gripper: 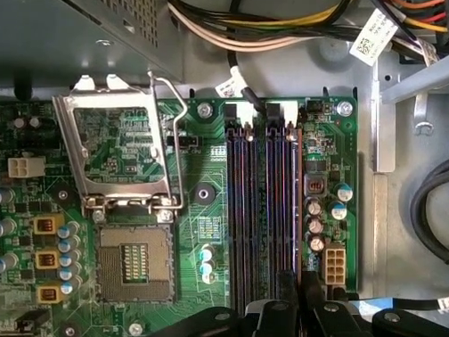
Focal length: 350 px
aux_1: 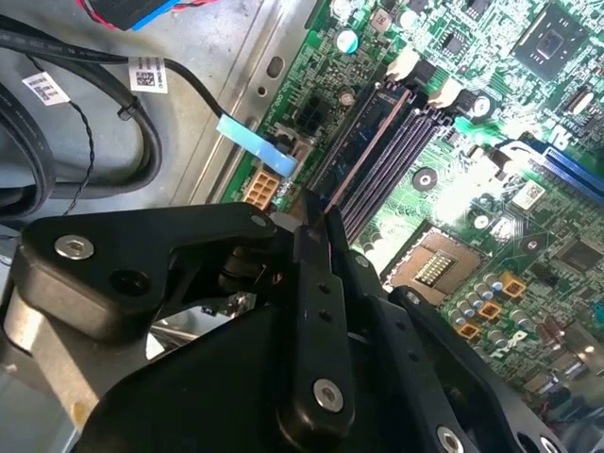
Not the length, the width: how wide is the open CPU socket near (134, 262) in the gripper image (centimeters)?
about 3.9 centimetres
